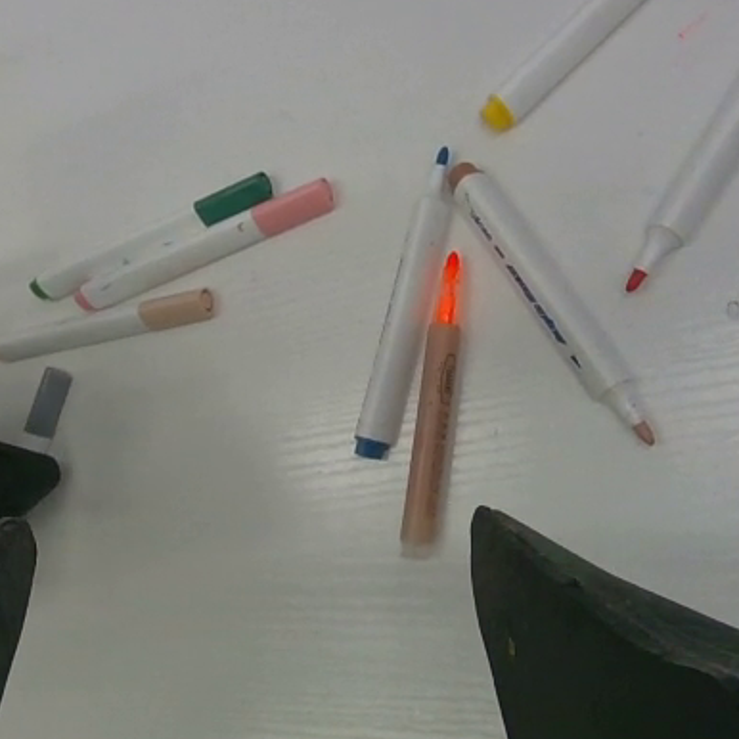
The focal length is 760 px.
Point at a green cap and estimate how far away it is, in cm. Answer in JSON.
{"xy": [247, 192], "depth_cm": 29.4}
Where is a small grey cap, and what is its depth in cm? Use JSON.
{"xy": [56, 381], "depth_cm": 33.7}
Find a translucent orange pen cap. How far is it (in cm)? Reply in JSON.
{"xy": [448, 305], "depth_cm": 25.8}
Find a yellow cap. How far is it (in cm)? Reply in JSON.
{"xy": [498, 115], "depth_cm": 25.4}
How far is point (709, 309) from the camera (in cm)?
22.7
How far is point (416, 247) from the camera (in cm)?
26.2
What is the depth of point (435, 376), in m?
0.257
